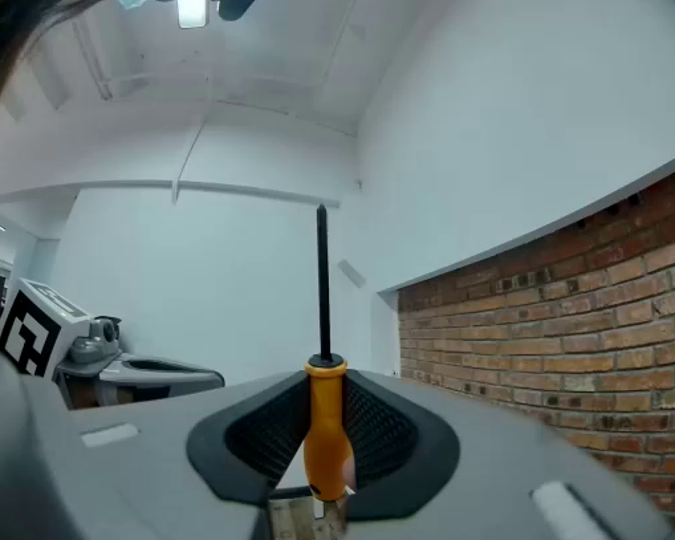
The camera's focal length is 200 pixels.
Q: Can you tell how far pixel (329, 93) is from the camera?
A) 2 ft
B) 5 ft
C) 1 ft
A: B) 5 ft
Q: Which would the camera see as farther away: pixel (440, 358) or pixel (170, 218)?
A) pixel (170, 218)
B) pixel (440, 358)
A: A) pixel (170, 218)
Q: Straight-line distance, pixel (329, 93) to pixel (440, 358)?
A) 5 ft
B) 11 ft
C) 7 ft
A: C) 7 ft
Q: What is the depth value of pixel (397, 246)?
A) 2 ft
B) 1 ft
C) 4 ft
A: C) 4 ft
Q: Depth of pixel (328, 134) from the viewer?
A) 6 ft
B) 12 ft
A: A) 6 ft
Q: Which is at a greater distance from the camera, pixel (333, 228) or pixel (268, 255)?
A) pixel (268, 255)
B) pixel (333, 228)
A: B) pixel (333, 228)
